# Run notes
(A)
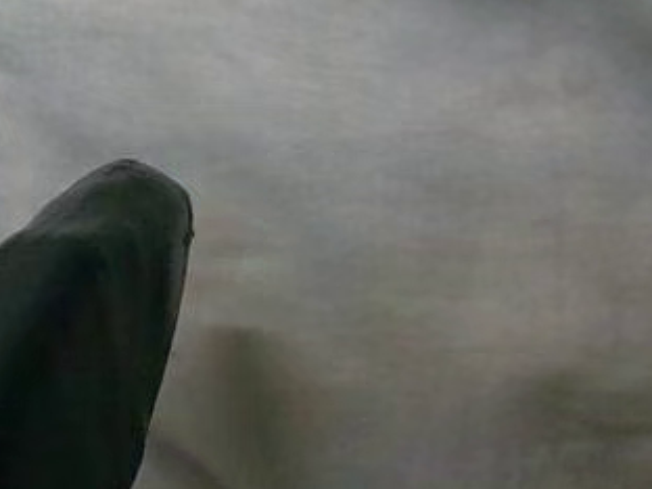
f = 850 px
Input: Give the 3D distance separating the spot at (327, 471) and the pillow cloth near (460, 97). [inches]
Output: Close to 2.4 inches.
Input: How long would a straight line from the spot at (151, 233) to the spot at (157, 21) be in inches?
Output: approx 1.8 inches
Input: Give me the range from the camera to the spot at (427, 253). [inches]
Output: Roughly 4.8 inches from the viewpoint.
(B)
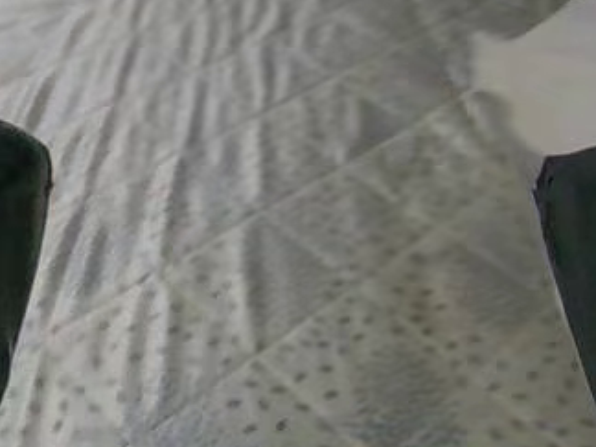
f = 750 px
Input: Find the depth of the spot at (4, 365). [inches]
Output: About 3.4 inches from the camera.
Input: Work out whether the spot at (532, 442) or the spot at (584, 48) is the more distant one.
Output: It's the spot at (584, 48).
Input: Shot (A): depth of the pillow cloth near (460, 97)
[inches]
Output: Estimated at 4.7 inches.
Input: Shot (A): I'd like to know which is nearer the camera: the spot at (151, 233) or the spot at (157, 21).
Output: The nearer one is the spot at (151, 233).
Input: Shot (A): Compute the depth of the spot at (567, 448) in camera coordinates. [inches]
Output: The camera is 5.1 inches from the spot at (567, 448).
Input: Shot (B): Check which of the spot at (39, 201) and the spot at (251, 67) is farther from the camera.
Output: Looks like the spot at (251, 67).
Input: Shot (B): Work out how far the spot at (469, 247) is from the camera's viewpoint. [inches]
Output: Roughly 23.9 inches.
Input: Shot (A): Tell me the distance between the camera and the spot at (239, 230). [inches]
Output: Its depth is about 4.9 inches.
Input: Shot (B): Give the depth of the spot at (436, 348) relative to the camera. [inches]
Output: 21.2 inches, roughly.
